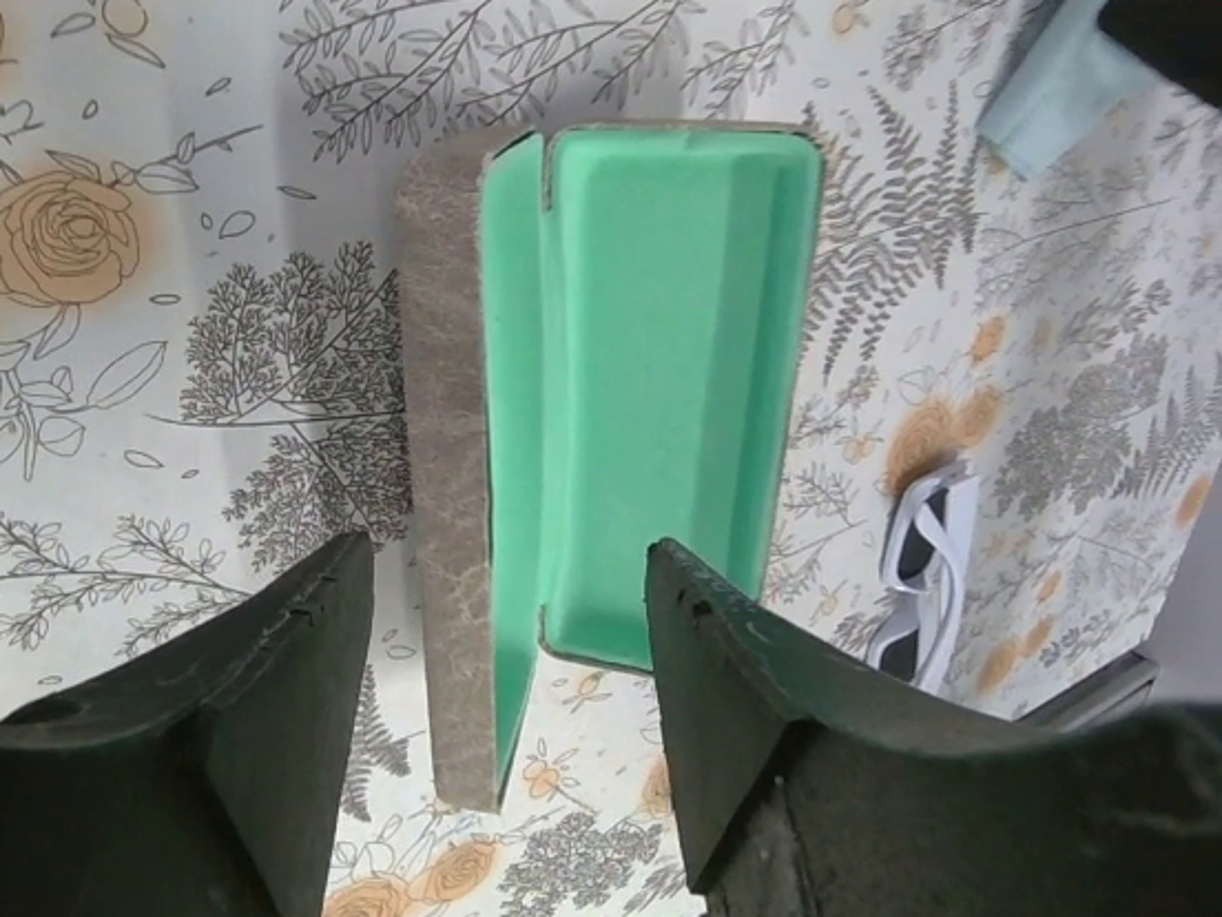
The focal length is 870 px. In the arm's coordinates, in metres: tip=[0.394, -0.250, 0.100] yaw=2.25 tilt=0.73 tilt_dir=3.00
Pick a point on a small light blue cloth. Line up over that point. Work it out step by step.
Small light blue cloth: pixel (1072, 76)
Going straight down, the gripper lands at: (419, 483)
Error right in the image ≈ 0.274 m
Error up in the image ≈ 0.080 m
Image right, in the arm's axes = (cos(yaw), sin(yaw)) = (cos(2.25), sin(2.25)) = (-0.628, 0.778)
Image up, in the arm's axes = (-sin(yaw), cos(yaw)) = (-0.778, -0.628)
Move = error right × image right + error up × image up = 0.274 × (-0.628, 0.778) + 0.080 × (-0.778, -0.628) = (-0.234, 0.163) m
New position = tip + move = (0.394, -0.250) + (-0.234, 0.163) = (0.160, -0.087) m
Distance to move = √((-0.234)² + 0.163²) = 0.285 m
Lined up before the move (within 0.02 m)? 0.285 ≥ 0.02, so no
